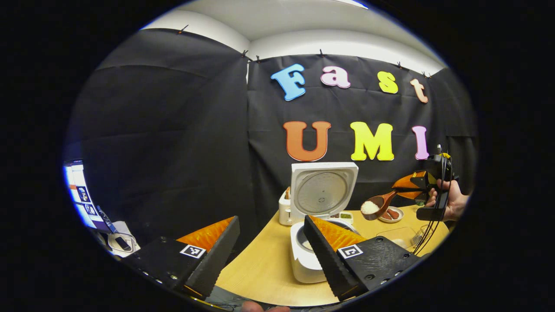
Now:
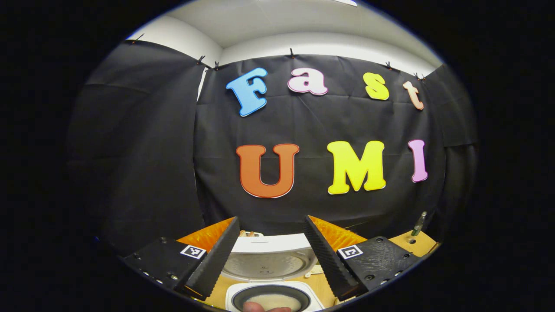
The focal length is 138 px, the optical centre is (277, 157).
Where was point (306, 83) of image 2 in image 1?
[334, 78]
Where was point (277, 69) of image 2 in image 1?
[311, 66]
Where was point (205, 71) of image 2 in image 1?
[248, 62]
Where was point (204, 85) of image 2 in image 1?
[250, 74]
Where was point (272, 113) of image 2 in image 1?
[310, 99]
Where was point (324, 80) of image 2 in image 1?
[347, 77]
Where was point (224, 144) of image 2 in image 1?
[273, 120]
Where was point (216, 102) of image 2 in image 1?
[263, 89]
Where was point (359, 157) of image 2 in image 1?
[373, 134]
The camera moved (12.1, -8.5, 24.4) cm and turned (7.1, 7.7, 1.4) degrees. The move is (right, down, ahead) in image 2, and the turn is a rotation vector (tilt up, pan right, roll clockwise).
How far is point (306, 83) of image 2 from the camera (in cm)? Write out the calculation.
In image 1: (334, 78)
Lens distortion: too large to triangulate
Depth by eye ~ 64.9 cm
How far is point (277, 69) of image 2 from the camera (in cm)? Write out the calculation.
In image 1: (311, 66)
Lens distortion: too large to triangulate
Depth by eye ~ 66.5 cm
